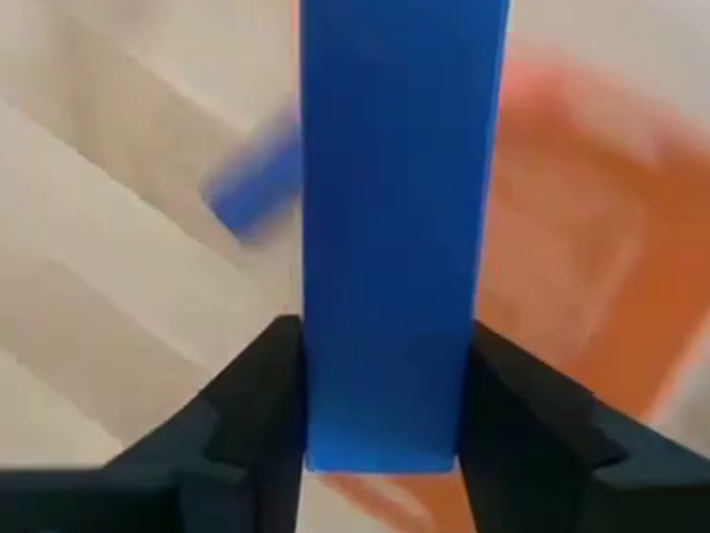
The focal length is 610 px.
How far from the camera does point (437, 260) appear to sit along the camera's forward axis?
84 millimetres

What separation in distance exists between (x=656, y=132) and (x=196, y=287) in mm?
188

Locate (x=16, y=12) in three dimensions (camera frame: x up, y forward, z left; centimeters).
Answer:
(11.5, 26.1, 15.3)

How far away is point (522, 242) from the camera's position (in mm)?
234

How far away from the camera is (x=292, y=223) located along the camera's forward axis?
0.245m

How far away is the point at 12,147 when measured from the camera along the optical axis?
0.848 ft

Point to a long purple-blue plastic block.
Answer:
[402, 213]

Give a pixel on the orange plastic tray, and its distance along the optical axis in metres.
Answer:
(648,270), 0.225 metres

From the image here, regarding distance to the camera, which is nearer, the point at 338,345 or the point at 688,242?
the point at 338,345

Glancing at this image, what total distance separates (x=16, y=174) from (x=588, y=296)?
24.2 centimetres

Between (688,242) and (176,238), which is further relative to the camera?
(176,238)

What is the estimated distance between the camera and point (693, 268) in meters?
0.224

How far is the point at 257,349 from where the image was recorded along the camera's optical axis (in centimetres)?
9.2

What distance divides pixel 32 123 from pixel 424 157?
24.0cm

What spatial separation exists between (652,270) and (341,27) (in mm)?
189

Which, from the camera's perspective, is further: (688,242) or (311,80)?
(688,242)

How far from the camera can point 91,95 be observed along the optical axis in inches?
10.09

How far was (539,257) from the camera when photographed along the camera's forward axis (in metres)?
0.233

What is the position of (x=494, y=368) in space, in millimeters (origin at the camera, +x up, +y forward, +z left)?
(-14, 86, -19)
